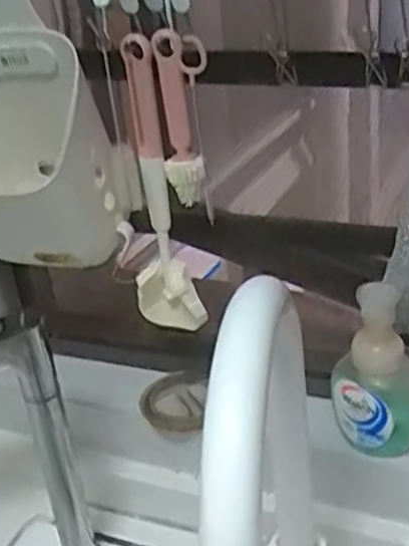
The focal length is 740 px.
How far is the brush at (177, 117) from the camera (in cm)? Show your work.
Edges: (172, 29), (191, 206)
True size across the line of sight ≈ 14.1 cm
Size in the image = sqrt((191 - 172)^2 + (206 - 29)^2) = 178 px
Distance from the camera = focal length * true size / size in the image = 740 * 14.1 / 178 = 58.6 cm
